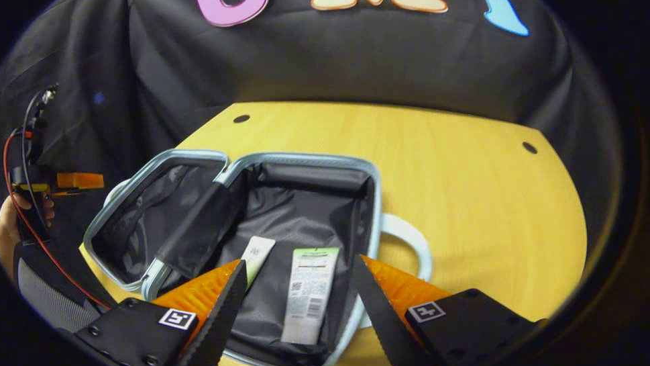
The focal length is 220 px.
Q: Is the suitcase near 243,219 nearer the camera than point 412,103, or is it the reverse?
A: The suitcase near 243,219.
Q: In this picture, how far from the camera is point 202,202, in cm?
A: Approximately 25.9 centimeters.
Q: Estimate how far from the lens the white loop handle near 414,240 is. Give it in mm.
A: Approximately 241 millimeters.
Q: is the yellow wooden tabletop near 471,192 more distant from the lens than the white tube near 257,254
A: Yep.
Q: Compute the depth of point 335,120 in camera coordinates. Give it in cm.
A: Approximately 54.8 centimeters.
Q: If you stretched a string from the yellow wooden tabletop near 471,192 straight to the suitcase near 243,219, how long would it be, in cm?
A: Approximately 41.6 centimeters.
